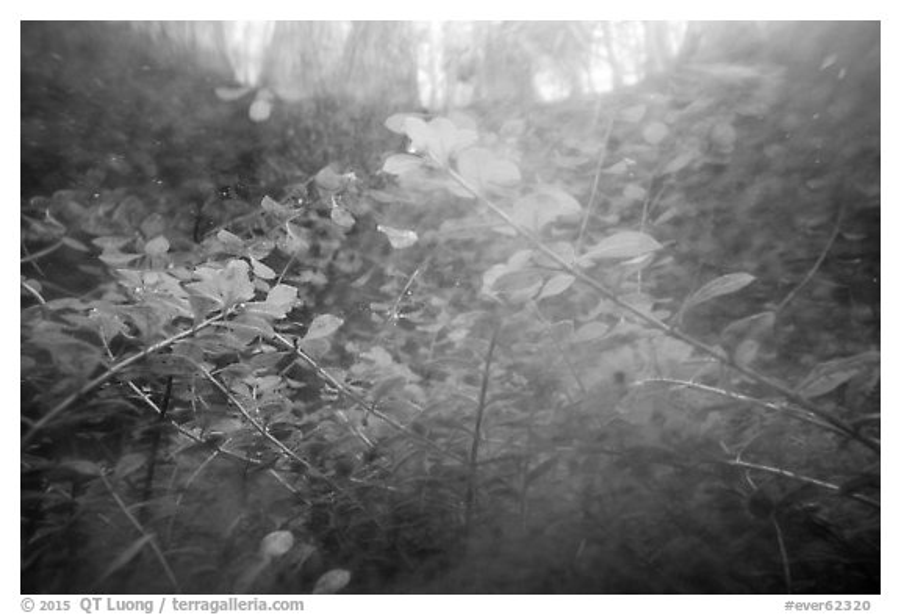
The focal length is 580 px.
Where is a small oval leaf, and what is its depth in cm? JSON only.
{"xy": [621, 246], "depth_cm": 35.3}
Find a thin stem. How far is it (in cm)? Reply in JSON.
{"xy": [656, 321], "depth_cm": 38.8}
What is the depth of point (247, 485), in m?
0.531
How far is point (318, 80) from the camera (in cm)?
57.6
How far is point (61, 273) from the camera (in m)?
0.490
